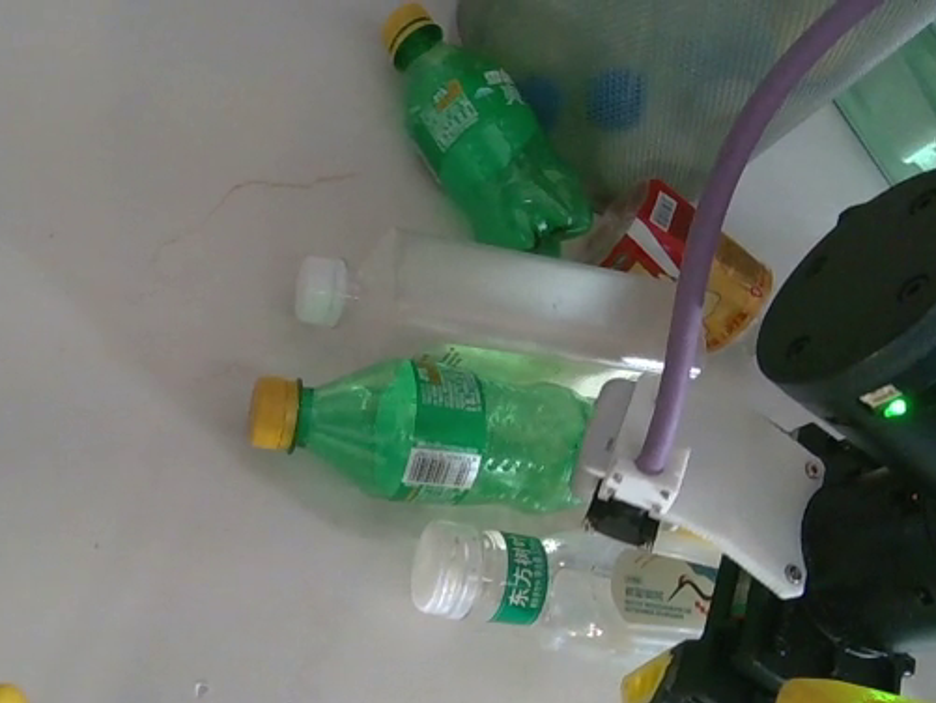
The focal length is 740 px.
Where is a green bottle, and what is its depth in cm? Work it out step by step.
Pixel: (419, 430)
Edge pixels: (409, 500), (427, 360)
Apparent size = √((427 - 409)² + (500 - 360)²) = 141 px
Real size ≈ 5.9 cm
Distance = focal length · real size / apparent size = 740 · 5.9 / 141 = 31.0 cm
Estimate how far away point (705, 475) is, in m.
0.217
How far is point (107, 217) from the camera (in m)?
0.347
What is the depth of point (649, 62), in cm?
35.7
